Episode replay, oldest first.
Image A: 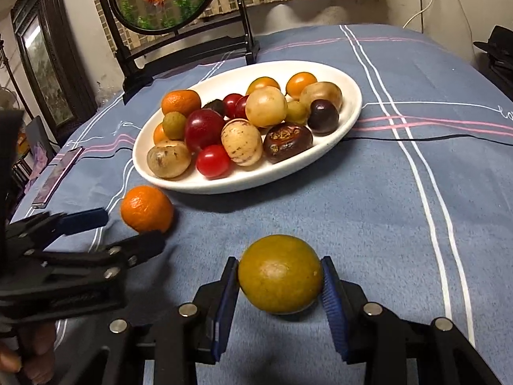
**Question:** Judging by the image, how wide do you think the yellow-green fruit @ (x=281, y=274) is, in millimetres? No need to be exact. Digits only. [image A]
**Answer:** 39

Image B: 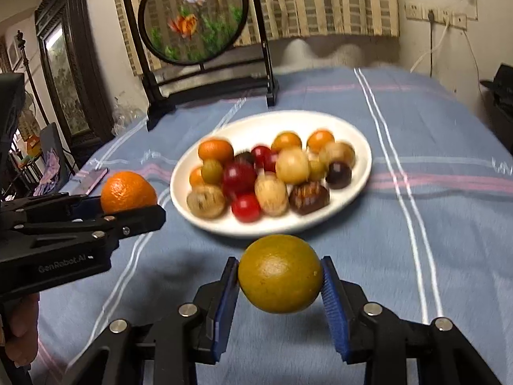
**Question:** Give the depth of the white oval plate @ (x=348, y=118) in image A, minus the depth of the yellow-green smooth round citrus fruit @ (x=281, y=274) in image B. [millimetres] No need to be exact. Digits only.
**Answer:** 103

